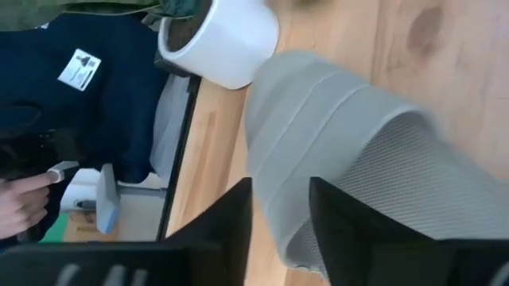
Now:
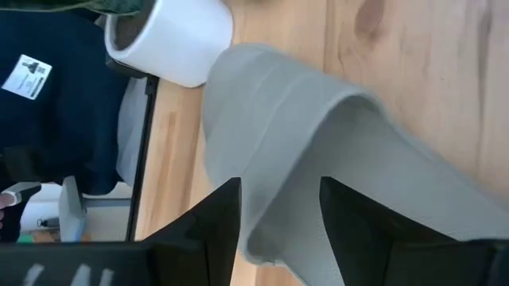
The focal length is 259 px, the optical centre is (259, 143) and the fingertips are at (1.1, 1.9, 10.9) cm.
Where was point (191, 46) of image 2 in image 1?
[237, 51]
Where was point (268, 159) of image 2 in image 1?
[315, 168]
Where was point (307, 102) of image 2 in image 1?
[360, 115]
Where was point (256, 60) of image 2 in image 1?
[305, 70]
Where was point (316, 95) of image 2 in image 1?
[369, 110]
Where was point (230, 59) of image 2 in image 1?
[277, 66]
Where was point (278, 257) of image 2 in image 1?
[314, 264]
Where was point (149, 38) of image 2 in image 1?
[201, 42]
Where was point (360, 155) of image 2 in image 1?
[405, 170]
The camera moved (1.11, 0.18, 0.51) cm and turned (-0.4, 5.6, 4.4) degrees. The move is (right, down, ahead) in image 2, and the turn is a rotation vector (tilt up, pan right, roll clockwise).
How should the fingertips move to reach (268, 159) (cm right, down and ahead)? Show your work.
Same point in image 1: (315, 168)
Lens distortion: small
Without the rotation = (315, 168) rotated by (0.4, -5.6, -4.4) degrees = (291, 162)
Shift in x = 291 - 268 = 23 px
Pixels from centre = 291 - 259 = 32 px
Depth = (focal length * move right - pixels from centre * move ahead) / shift = (259 * 1.11 - 32 * 0.51) / 23 = (287.49 - 16.32) / 23 = 271.17 / 23 = 11.8 cm
Right of the camera = (x - centre x) * depth / focal length = (268 - 259) * 11.8 / 259 = 0.4 cm
Down from the camera = (y - centre y) * depth / focal length = (159 - 143) * 11.8 / 259 = 0.7 cm
From the fingertips = (right, down, depth) - fingertips = (0.4, 0.7, 11.8) - (1.1, 1.9, 10.9) = (-0.7, -1.2, 0.9) cm
Between the fingers? maybe
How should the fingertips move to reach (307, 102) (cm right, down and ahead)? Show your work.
Same point in image 1: (360, 115)
Lens distortion: small
Without the rotation = (360, 115) rotated by (0.4, -5.6, -4.4) degrees = (330, 108)
Shift in x = 330 - 307 = 23 px
Pixels from centre = 330 - 259 = 71 px
Depth = (focal length * move right - pixels from centre * move ahead) / shift = (259 * 1.11 - 71 * 0.51) / 23 = (287.49 - 36.21) / 23 = 251.28 / 23 = 10.9 cm
Right of the camera = (x - centre x) * depth / focal length = (307 - 259) * 10.9 / 259 = 2.0 cm
Down from the camera = (y - centre y) * depth / focal length = (102 - 143) * 10.9 / 259 = -1.7 cm
From the fingertips = (right, down, depth) - fingertips = (2.0, -1.7, 10.9) - (1.1, 1.9, 10.9) = (0.9, -3.6, 0.0) cm
Between the fingers? no
